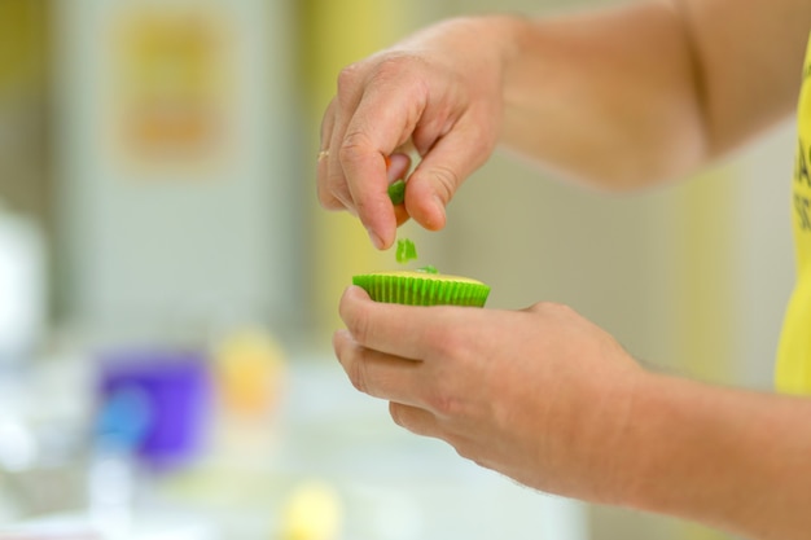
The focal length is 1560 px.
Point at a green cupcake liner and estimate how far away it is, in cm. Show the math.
Position in the image: (422, 290)
Opposite edges: (353, 282), (487, 294)
Size in the image = √((487 - 353)² + (294 - 282)²) = 135 px
True size ≈ 6.6 cm
Depth = focal length × true size / size in the image = 1560 × 6.6 / 135 = 76.3 cm
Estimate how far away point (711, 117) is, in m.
1.119
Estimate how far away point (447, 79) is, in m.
0.878
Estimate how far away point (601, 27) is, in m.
1.068
